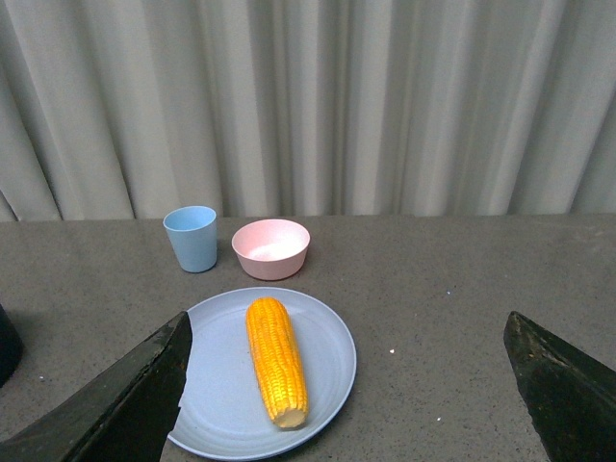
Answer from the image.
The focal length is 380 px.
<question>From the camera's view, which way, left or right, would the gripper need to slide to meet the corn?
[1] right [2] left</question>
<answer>2</answer>
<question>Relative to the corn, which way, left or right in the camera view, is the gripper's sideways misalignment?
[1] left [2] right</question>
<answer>2</answer>
